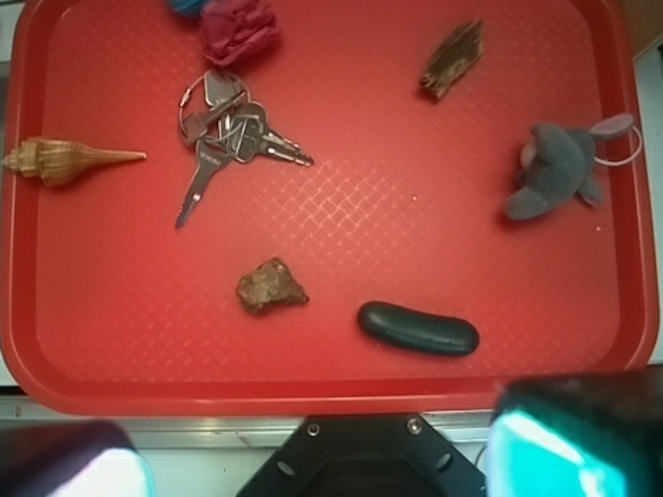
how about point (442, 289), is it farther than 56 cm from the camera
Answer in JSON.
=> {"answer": false}
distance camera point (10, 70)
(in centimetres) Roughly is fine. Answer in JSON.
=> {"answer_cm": 30}
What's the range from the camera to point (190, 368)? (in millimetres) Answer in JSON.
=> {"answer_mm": 284}
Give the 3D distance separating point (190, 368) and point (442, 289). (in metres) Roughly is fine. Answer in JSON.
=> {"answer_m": 0.17}
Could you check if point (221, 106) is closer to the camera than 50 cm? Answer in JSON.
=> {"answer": true}
